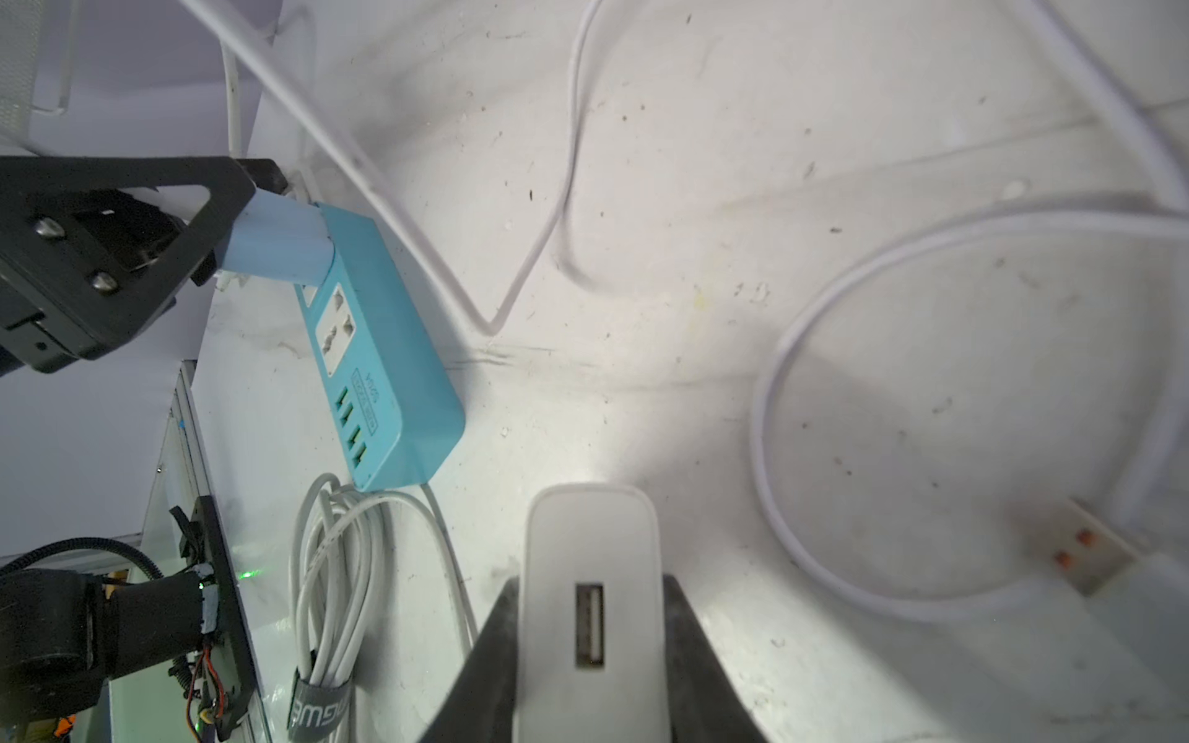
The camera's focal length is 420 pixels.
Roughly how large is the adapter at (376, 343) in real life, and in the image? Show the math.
Physical size ~ 15.2 cm
Opposite edges: (336, 207), (418, 483)
Size in pixels = sqrt((418 - 336)**2 + (483 - 207)**2) = 288 px
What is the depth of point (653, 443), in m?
0.138
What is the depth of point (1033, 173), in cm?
8.9
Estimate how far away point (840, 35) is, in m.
0.113
